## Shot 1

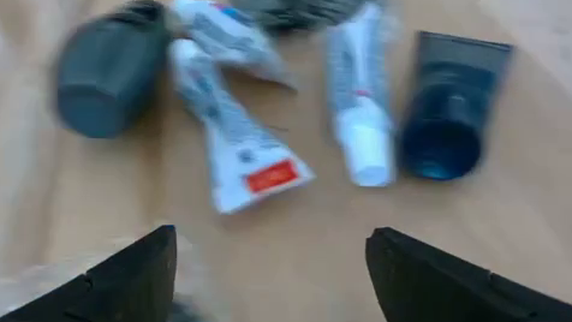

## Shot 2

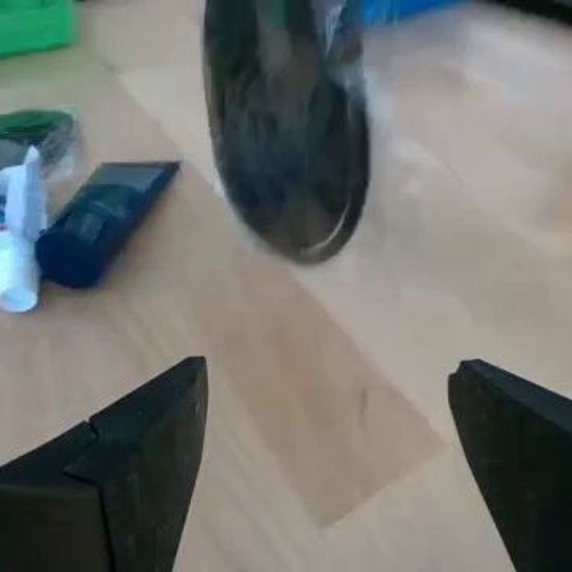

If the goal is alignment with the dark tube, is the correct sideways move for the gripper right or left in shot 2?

left

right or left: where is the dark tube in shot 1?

right

